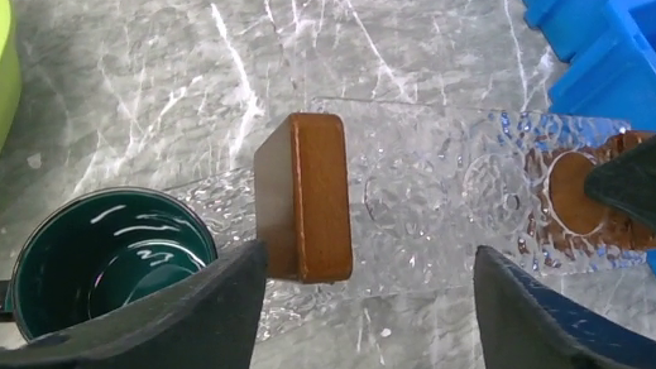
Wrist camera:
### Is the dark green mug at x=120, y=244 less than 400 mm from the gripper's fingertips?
Yes

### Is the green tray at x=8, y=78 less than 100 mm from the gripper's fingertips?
No

